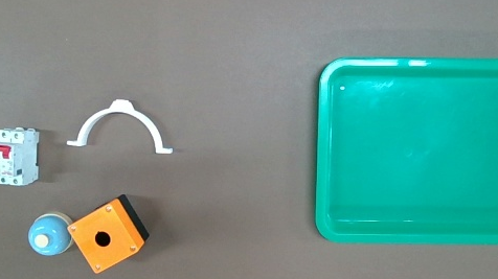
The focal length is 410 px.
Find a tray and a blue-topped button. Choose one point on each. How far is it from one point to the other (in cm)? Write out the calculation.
Tray: pixel (435, 146), depth ~ 59.2 cm
Blue-topped button: pixel (49, 237), depth ~ 58.0 cm
Gap across the image ~ 57.7 cm
Depth gap = 59.2 - 58.0 = 1.2 cm
Distance = sqrt(gap across the image**2 + depth gap**2) = sqrt(57.7**2 + 1.2**2) = 57.7 cm
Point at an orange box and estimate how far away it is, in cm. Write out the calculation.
Pixel: (110, 235)
Opposite edges: (81, 251), (138, 218)
Apparent size = sqrt((138 - 81)**2 + (251 - 218)**2) = 66 px
Real size ~ 8.9 cm
Distance from the camera = focal length * real size / apparent size = 410 * 8.9 / 66 = 55.3 cm
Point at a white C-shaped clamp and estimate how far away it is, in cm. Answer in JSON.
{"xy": [118, 107], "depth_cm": 58.0}
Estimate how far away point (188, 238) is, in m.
0.619
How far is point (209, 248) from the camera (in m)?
0.620
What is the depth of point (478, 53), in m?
0.573
